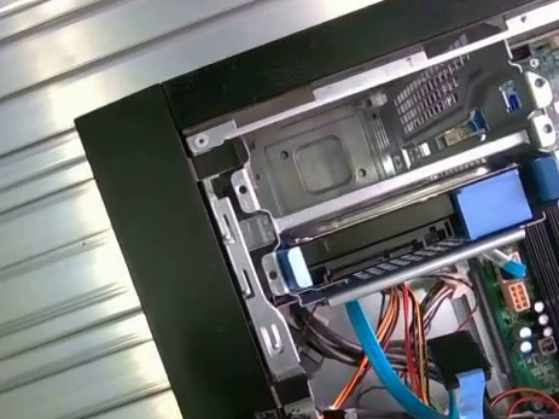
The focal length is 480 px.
- Which is further into the scene, the disk at (390,256) or the surface at (106,400)?
= surface at (106,400)
- The surface at (106,400) is how far from the disk at (390,256) in centimetres?
= 25.9
- What's the camera depth reading for the surface at (194,411) in centimetres?
= 17.2
- How much distance lies between the surface at (438,109) and the surface at (557,172), point to point in centimetres?
= 9.7
- Which is nearer to us in this shot, the surface at (208,34) or the surface at (438,109)?
= surface at (438,109)
